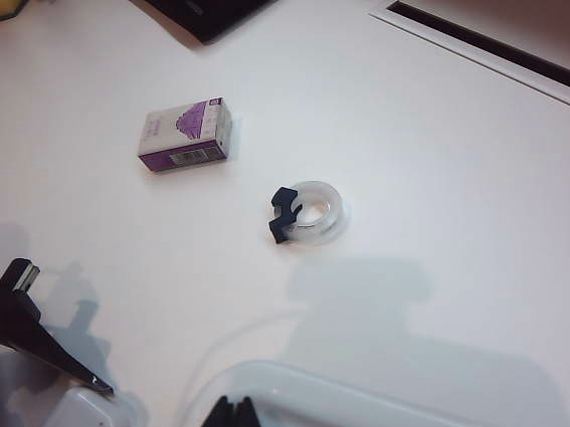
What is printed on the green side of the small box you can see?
The small box has no green side; it is white and purple, with a barcode on one purple side.
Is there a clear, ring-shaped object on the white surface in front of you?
Yes, a clear ring-shaped object is lying on the white surface.
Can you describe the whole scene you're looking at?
I'm looking down at a white surface with a small cardboard box and a clear ring that has a dark piece against it. Black and white parts show along the left and bottom edges, and a dark object is partly visible at the top. Soft shadows fall across the lower part of the surface.
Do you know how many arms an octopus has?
An octopus has eight arms.
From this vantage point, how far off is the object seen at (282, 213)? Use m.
0.323m
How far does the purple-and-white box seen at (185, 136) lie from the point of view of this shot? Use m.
0.390m
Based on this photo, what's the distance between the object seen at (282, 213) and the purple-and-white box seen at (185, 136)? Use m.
0.127m
